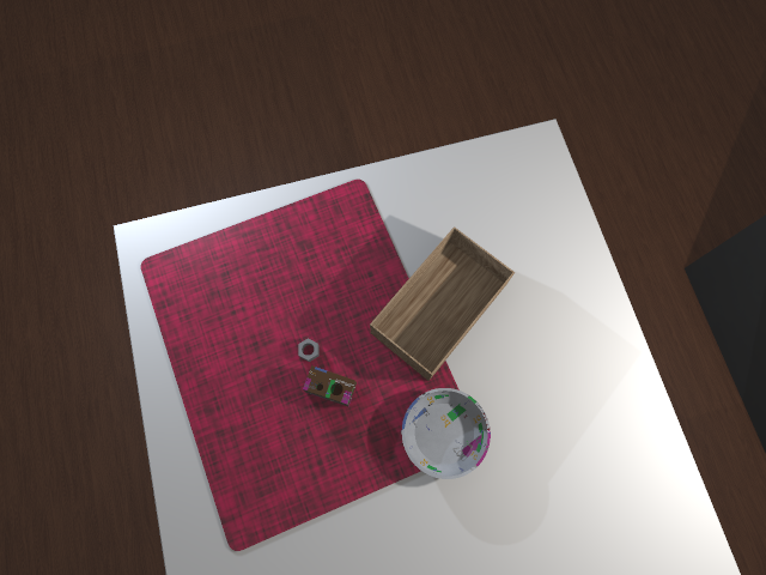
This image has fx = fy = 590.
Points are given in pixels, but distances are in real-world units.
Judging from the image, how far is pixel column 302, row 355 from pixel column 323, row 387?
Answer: approximately 7.1 cm
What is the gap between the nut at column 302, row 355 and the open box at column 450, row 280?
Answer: approximately 9.0 cm
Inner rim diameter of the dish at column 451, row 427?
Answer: approximately 13.0 cm
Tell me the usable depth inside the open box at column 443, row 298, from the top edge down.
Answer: approximately 6.3 cm
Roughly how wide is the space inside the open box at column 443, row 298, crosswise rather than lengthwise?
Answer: approximately 12.1 cm
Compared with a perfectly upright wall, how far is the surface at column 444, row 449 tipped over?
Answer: approximately 90°
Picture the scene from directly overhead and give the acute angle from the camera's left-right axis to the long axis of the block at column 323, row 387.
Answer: approximately 18°
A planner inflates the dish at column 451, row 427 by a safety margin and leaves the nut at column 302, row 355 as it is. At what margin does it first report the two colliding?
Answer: approximately 17.3 cm
